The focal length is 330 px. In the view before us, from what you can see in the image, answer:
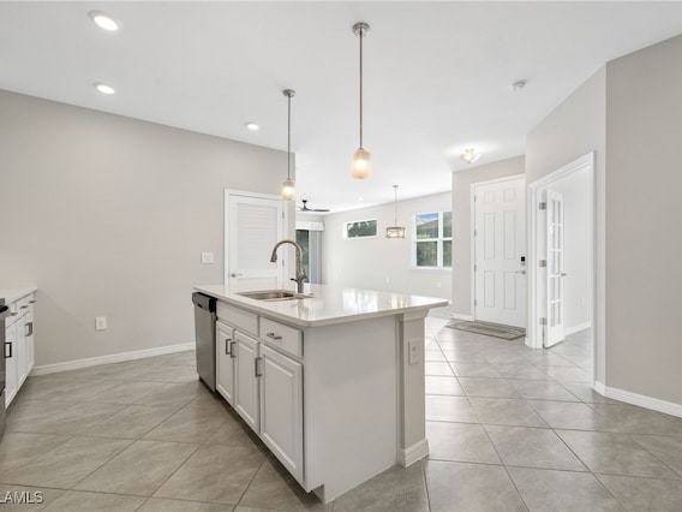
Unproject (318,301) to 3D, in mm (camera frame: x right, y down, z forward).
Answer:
(-132, 271, 1994)

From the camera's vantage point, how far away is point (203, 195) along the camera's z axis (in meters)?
4.11

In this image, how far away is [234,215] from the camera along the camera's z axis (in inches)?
171

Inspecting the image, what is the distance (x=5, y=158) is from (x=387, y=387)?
388 cm

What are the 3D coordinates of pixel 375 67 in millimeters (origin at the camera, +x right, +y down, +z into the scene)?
(275, -1499, 2644)

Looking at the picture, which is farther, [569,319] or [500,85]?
[569,319]

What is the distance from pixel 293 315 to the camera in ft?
4.89

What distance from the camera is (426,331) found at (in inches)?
197

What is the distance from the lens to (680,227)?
7.44 ft

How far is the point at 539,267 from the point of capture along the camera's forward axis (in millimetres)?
3966

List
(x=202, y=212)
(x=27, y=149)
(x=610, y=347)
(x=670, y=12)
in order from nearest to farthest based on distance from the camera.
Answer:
(x=670, y=12)
(x=610, y=347)
(x=27, y=149)
(x=202, y=212)

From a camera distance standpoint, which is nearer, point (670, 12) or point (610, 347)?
point (670, 12)

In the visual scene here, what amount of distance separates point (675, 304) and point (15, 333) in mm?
4767

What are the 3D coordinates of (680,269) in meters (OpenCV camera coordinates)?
(2.35, 0.10, 2.27)

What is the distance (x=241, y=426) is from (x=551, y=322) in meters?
3.81

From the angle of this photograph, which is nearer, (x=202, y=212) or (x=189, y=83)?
(x=189, y=83)

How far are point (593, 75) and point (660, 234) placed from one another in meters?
1.43

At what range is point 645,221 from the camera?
2.42 meters

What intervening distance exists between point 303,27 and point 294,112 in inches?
51.4

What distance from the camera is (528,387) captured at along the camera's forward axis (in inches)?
112

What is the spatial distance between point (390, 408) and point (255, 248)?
3260 millimetres

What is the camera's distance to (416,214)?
812cm

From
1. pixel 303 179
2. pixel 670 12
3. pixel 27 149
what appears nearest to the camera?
pixel 670 12
